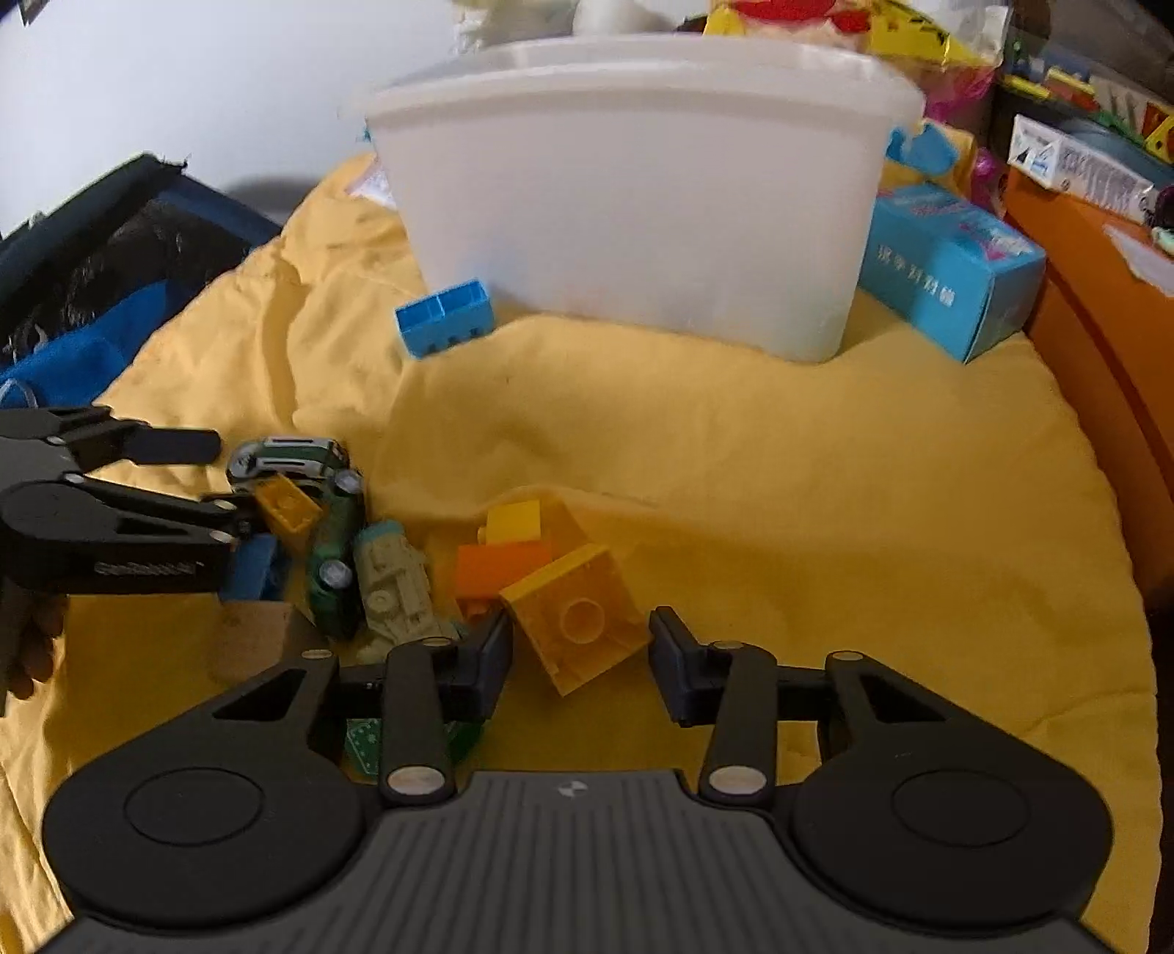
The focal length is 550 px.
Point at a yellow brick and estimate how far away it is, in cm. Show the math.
Pixel: (572, 607)
Endpoints: (549, 564), (610, 668)
Span in pixels = sqrt((610 - 549)**2 + (668 - 564)**2) = 121 px
Actual span ~ 2.9 cm
Distance = focal length * actual span / span in pixels = 550 * 2.9 / 121 = 13.2 cm
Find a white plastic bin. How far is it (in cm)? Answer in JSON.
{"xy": [687, 183], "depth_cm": 19.2}
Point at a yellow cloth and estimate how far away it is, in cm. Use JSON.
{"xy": [894, 501], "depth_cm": 18.2}
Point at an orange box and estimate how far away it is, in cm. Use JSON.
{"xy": [486, 568], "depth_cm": 16.9}
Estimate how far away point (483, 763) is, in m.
0.141
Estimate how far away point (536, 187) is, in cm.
21.9
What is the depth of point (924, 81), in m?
0.276
